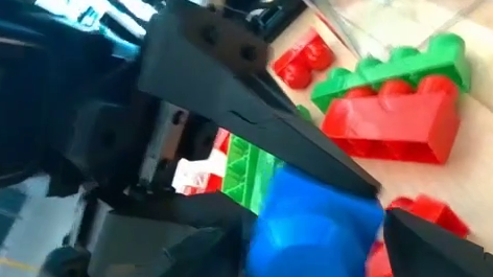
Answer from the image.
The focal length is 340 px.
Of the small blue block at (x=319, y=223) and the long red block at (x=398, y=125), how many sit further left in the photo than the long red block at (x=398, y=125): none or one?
one
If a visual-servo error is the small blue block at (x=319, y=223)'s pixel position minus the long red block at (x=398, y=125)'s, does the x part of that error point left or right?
left
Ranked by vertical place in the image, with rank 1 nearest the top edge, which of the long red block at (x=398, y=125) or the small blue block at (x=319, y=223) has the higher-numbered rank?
the small blue block
